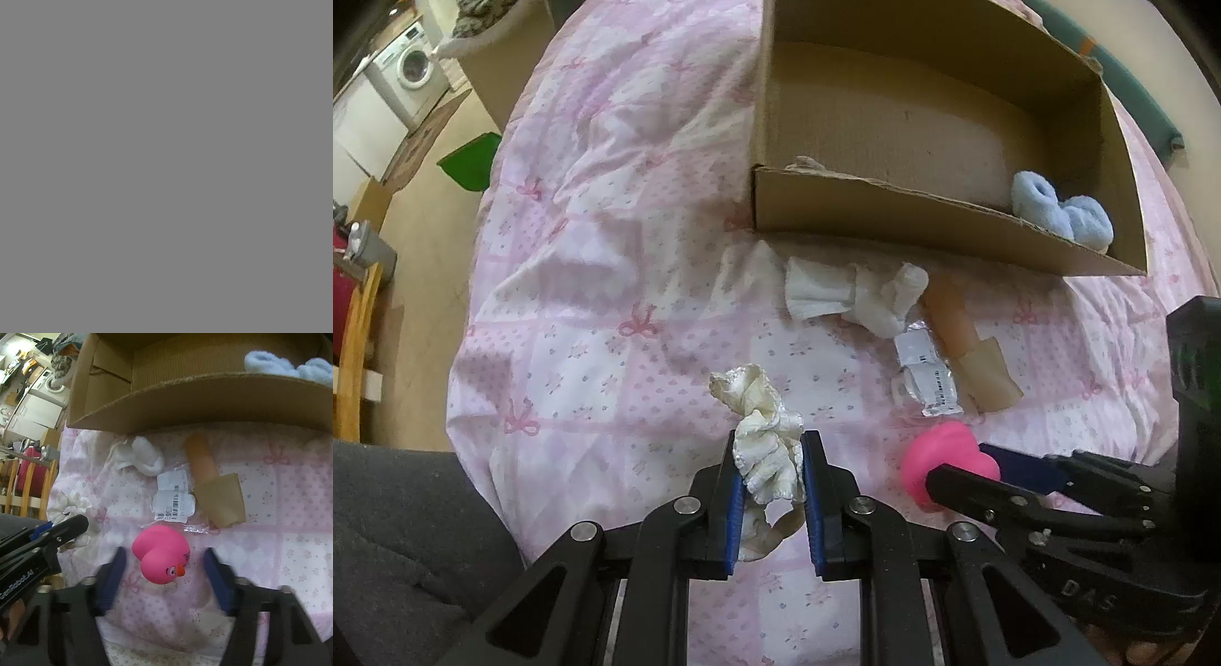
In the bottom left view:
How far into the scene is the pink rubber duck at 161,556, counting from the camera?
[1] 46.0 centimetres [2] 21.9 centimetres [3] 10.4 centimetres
3
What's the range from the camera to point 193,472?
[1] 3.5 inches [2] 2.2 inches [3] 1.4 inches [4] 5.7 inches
4
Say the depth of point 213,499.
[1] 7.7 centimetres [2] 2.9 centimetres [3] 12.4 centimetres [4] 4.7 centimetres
3
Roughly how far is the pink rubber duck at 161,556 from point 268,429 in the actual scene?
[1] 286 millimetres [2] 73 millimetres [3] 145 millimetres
3
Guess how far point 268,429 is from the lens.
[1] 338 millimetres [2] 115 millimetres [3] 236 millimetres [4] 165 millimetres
2
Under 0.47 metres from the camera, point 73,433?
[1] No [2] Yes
2
